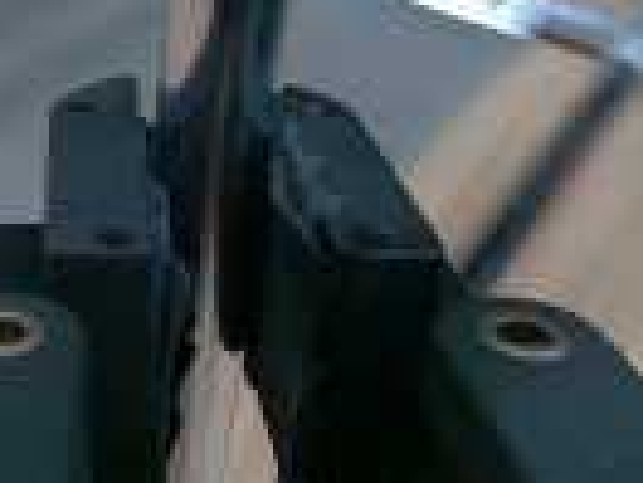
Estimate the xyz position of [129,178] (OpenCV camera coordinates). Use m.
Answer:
(-0.016, -0.005, 0.087)

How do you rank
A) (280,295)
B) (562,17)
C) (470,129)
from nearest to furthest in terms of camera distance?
(280,295)
(470,129)
(562,17)

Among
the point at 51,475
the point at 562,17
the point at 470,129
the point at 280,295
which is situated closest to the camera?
the point at 51,475

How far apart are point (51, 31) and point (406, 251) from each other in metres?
0.243

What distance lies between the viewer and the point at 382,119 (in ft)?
0.955

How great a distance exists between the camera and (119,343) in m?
0.079

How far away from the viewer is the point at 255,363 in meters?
0.096

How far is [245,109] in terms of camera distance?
0.088 metres

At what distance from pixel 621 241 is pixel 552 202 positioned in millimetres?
18

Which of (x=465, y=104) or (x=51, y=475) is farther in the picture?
(x=465, y=104)

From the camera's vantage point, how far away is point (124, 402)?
80 mm

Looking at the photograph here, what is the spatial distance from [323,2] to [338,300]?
275 mm

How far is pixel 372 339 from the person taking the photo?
0.081m

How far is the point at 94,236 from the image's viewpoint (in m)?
0.079

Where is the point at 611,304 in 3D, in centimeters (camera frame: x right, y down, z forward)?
(6.0, 1.3, 24.8)

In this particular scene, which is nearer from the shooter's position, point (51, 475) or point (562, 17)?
point (51, 475)

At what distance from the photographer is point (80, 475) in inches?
2.43

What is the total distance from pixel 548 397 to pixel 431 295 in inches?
0.47

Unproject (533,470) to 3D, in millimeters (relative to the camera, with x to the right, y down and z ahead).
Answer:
(12, 13, 66)

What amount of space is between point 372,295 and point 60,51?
0.233 metres

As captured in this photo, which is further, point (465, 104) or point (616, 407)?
point (465, 104)

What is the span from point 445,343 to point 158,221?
25 mm

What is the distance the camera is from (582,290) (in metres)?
0.250
